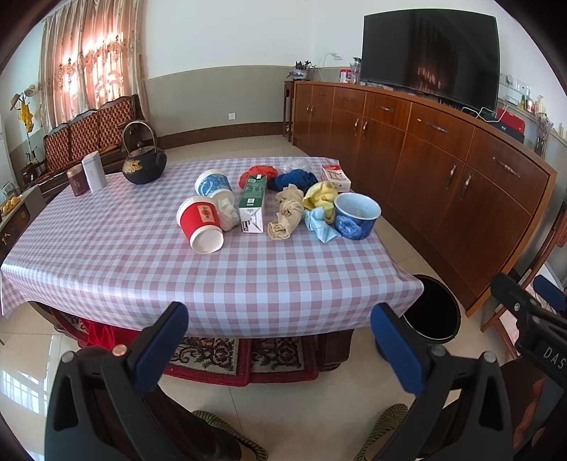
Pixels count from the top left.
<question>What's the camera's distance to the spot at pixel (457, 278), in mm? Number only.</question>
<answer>754</answer>
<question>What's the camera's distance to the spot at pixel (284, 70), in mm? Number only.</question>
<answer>2113</answer>
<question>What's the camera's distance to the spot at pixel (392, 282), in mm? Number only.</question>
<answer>290</answer>
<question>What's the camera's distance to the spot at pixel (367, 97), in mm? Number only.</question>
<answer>1054</answer>
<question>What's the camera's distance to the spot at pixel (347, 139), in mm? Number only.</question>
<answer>1391</answer>
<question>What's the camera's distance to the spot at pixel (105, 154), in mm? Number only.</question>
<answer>1545</answer>
